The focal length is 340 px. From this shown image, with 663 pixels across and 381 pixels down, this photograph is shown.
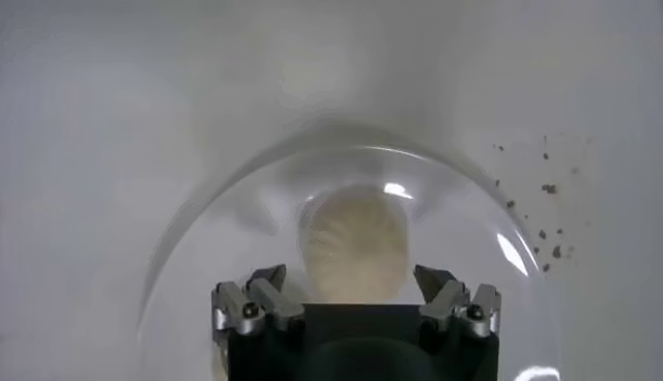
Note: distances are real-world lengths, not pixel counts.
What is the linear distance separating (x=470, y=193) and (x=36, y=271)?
0.33m

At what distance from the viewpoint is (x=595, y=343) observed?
0.29 meters

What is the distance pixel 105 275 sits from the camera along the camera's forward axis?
0.24 metres

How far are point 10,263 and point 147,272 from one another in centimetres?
9.1

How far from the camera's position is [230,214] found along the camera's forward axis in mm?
248

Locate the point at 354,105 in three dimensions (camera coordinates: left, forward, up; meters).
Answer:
(-0.016, 0.275, 0.070)

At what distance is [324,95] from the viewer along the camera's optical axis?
272mm

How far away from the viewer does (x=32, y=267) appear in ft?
0.78

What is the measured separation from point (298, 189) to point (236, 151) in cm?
5.6

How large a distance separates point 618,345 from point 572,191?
0.14 m

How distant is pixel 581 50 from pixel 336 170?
254 mm

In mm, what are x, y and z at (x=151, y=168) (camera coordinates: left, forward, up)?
(137, 252, 18)

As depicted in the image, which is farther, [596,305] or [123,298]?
[596,305]

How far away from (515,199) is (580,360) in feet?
0.48

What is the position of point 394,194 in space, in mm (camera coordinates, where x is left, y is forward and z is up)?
(-46, 267, -2)

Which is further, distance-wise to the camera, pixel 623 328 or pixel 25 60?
pixel 623 328

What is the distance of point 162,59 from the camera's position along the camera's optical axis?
258 mm

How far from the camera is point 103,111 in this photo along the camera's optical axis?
251 mm

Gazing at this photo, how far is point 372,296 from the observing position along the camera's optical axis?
273 millimetres

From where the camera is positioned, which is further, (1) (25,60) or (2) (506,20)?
(2) (506,20)

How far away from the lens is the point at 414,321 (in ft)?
0.50
